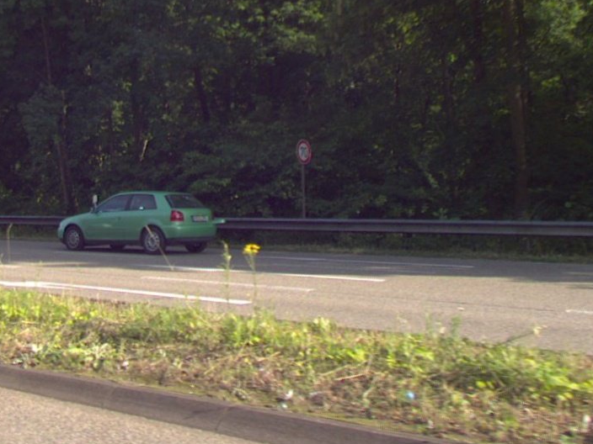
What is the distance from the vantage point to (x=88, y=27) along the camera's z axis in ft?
89.8

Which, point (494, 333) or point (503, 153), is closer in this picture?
point (494, 333)

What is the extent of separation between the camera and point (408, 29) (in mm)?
24142

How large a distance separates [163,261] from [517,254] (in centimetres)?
707

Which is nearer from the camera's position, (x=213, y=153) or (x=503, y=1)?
(x=503, y=1)

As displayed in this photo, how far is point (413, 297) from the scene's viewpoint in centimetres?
1069

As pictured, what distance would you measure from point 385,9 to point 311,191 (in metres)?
5.38

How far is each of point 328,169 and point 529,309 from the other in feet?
47.2

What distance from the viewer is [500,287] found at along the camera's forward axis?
12189mm

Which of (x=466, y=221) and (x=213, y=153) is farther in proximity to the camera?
(x=213, y=153)

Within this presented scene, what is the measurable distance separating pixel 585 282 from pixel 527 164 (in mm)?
9827

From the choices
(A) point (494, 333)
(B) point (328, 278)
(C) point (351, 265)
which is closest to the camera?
(A) point (494, 333)

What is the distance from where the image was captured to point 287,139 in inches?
1027

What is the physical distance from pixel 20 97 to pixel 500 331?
26.1 m

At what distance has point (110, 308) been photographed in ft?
27.0

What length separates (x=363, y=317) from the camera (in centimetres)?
878

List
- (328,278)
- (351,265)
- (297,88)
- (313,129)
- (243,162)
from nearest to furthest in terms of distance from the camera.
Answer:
(328,278) < (351,265) < (243,162) < (313,129) < (297,88)

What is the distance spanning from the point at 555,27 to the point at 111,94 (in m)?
12.0

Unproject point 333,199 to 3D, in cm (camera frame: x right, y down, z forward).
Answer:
(98, -65, 2526)

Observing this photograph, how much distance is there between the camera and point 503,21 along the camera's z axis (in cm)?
2334

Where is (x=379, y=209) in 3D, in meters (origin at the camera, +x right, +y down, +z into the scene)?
(2.12, -0.34, 23.86)

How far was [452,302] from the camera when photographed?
10243 millimetres

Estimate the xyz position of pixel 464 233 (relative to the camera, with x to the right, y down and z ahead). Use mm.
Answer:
(3400, 211, 18998)
